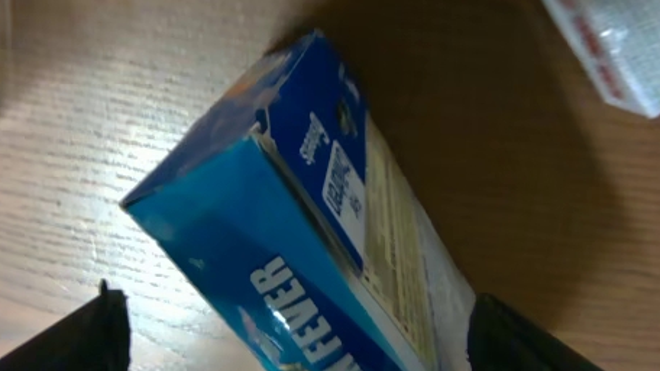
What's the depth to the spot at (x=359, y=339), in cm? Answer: 8 cm.
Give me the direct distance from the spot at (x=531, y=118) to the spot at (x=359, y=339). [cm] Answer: 12 cm.
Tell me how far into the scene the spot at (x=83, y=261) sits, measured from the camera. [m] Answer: 0.19 m.
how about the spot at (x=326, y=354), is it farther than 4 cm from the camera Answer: Yes.
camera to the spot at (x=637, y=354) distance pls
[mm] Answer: 208 mm.
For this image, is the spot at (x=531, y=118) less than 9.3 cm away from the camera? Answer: No.
